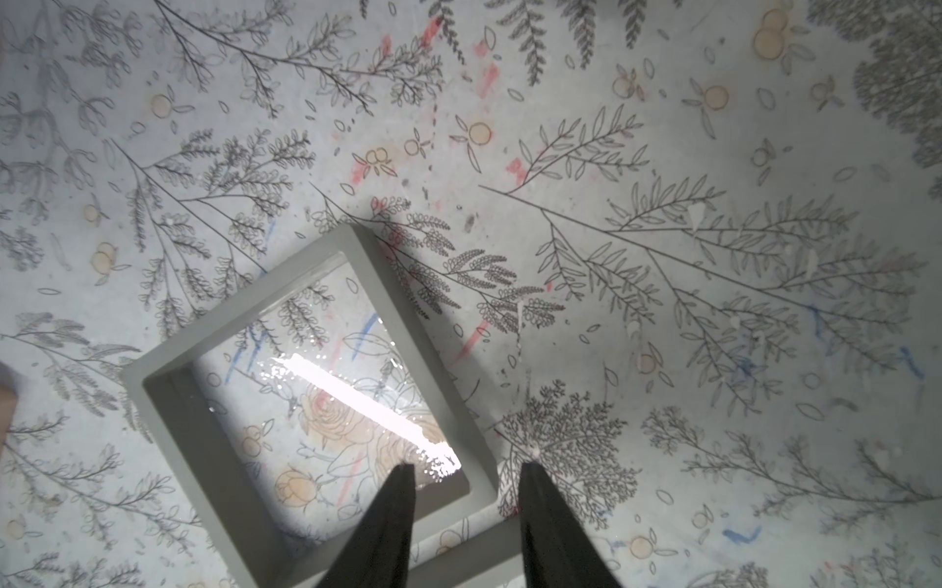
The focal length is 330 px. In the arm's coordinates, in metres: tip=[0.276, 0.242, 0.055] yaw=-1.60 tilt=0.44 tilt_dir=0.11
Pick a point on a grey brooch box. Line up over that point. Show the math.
Grey brooch box: at (162, 384)
Spot straight below the gripper: (473, 439)
Offset right in the picture ≈ -0.126 m
Offset up in the picture ≈ 0.013 m
Picture right, in the arm's axes = (cos(yaw), sin(yaw)) = (cos(-1.60), sin(-1.60)) = (-0.029, -1.000)
Picture up, in the arm's axes = (-sin(yaw), cos(yaw)) = (1.000, -0.029)
Move = offset right × picture right + offset up × picture up = -0.126 × (-0.029, -1.000) + 0.013 × (1.000, -0.029) = (0.017, 0.126) m
Target = tip + move = (0.276, 0.242) + (0.017, 0.126) = (0.293, 0.368) m
Distance to move = √(0.017² + 0.126²) = 0.127 m
Lined up before moving (within 0.02 m)? 0.127 ≥ 0.02, so no
